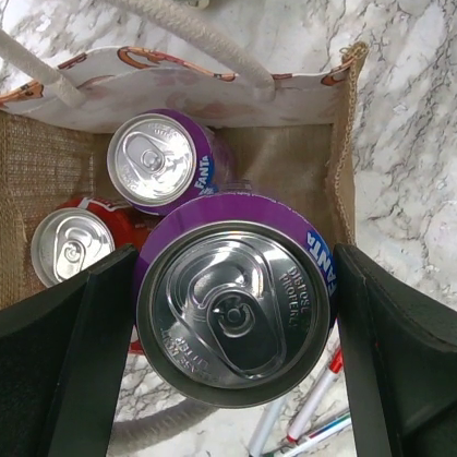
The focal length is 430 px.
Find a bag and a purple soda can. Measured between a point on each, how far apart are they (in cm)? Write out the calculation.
Bag: at (37, 137), depth ≈ 27.0 cm
Purple soda can: at (236, 283), depth ≈ 11.6 cm
Offset across the image ≈ 14.8 cm
Depth offset = 27.0 - 11.6 = 15.4 cm
Straight-line distance = √(offset across the image² + depth offset²) = √(14.8² + 15.4²) = 21.4 cm
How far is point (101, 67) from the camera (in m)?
0.228
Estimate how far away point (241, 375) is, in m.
0.117
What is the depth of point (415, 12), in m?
0.338
